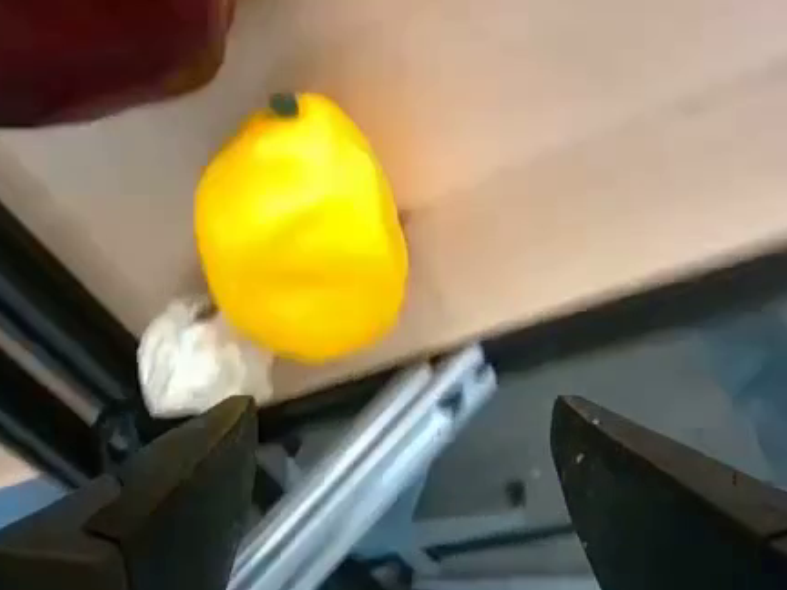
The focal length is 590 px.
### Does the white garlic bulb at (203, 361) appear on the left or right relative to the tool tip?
Left, I think.

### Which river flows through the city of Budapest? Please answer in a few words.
The Danube

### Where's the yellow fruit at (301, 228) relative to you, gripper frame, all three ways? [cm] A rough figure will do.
Move the gripper 2 centimetres left, 3 centimetres up and 4 centimetres forward.

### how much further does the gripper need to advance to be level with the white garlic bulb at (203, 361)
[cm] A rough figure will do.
7 centimetres or so.

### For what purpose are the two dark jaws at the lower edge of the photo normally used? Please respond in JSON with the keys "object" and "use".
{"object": "gripper jaws", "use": "grasping and holding objects"}

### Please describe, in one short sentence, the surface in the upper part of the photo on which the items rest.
The items rest on a plain, light beige surface with a dark edge.

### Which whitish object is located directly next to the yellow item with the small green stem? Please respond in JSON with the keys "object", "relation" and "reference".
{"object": "white garlic-like bulb", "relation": "next to", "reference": "yellow item with the small green stem"}

